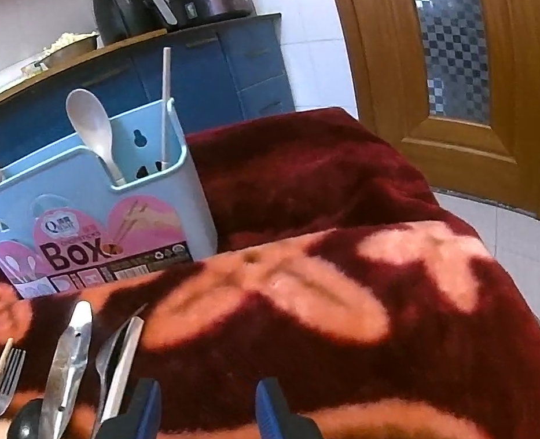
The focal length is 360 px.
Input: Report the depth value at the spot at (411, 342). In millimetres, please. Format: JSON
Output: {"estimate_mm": 153}
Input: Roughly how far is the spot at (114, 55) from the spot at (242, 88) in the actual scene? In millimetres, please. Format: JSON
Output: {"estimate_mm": 542}
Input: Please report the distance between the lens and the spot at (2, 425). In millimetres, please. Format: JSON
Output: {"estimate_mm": 138}
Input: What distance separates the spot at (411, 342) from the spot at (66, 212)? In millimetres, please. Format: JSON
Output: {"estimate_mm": 223}
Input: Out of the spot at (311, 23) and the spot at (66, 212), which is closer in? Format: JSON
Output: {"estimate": "spot at (66, 212)"}
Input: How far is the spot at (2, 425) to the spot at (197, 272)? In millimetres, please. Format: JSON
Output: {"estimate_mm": 164}
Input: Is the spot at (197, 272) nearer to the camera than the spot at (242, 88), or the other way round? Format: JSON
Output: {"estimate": "spot at (197, 272)"}
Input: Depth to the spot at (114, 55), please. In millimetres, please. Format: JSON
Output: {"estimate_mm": 794}
